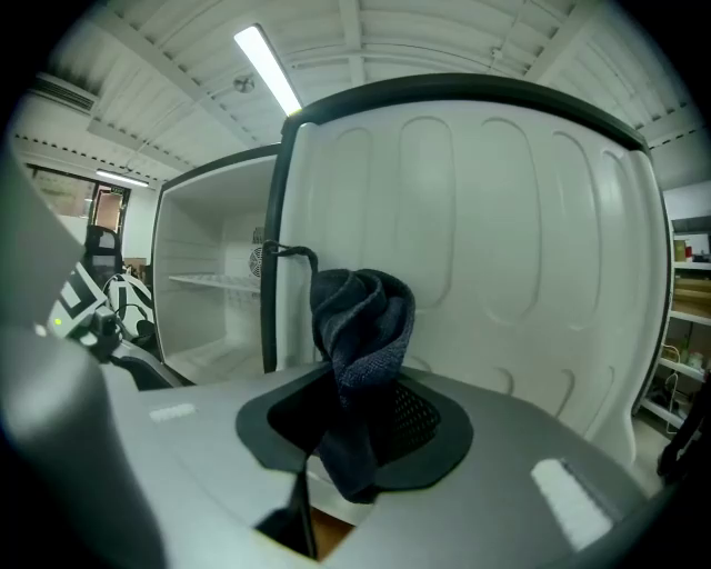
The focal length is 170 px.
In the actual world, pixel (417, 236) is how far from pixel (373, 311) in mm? 58 millimetres
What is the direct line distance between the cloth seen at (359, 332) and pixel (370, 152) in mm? 130 millimetres
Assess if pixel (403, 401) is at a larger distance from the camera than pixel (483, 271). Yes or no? no
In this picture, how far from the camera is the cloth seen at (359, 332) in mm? 88 millimetres
